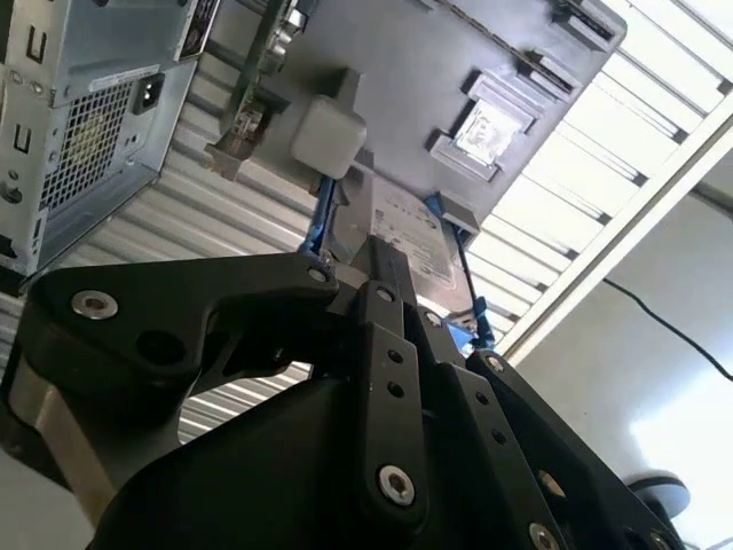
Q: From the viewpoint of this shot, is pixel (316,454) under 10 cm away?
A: yes
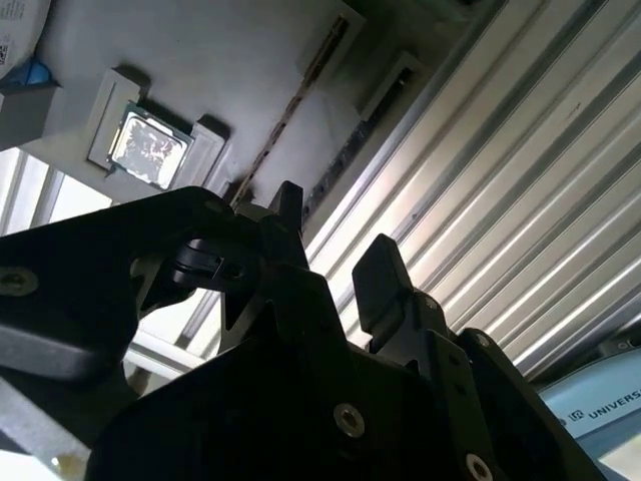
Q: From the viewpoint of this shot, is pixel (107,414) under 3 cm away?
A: no
